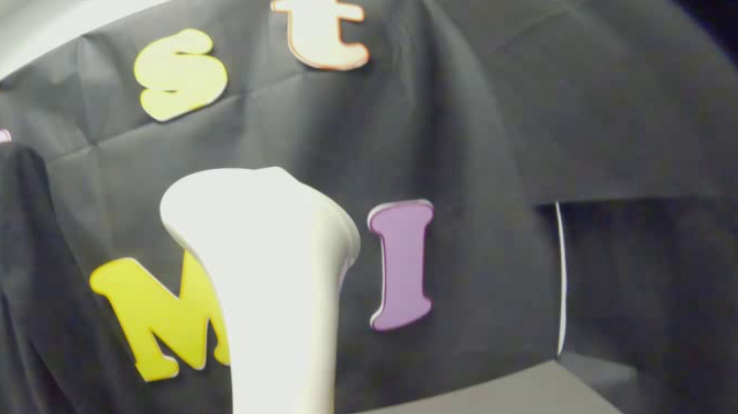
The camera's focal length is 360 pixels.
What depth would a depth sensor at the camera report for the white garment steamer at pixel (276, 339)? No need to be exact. approx. 4 inches
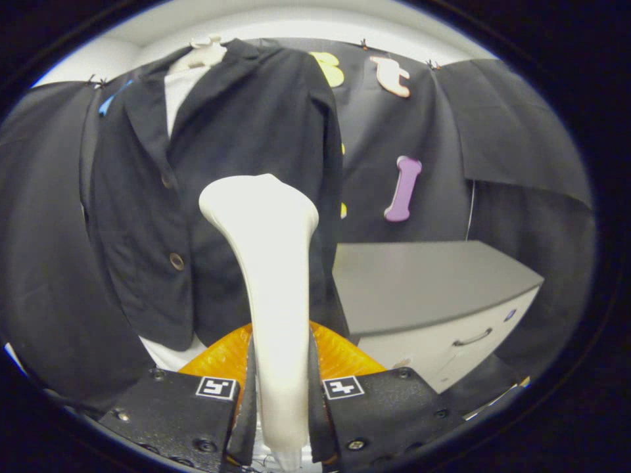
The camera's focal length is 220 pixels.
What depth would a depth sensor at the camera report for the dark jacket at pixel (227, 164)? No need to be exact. approx. 9 inches
